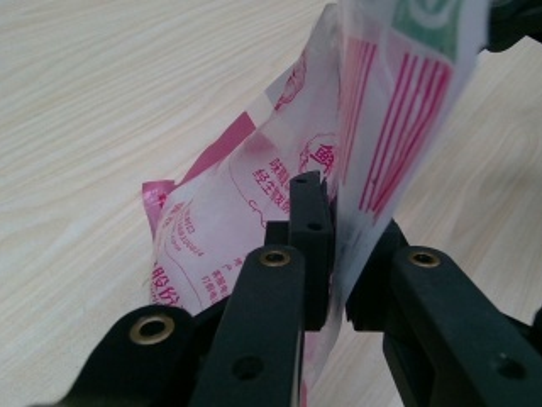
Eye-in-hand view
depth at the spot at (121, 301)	8 in.
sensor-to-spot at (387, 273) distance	3 in.
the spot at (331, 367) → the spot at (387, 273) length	5 in.
